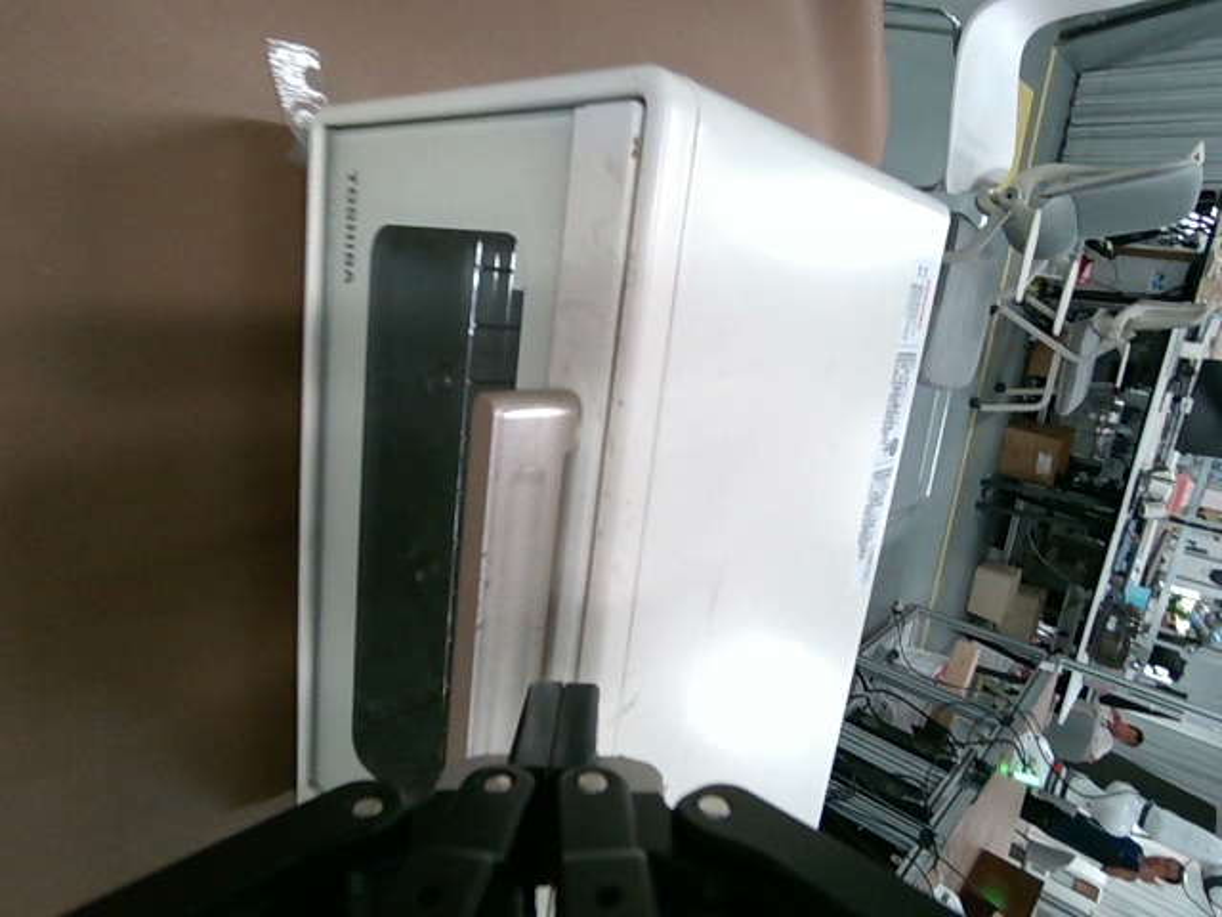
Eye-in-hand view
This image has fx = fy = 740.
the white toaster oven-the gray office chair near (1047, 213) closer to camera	white toaster oven
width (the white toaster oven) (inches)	6.4
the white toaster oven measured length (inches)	10.3
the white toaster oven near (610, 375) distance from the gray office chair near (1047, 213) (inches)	78.9
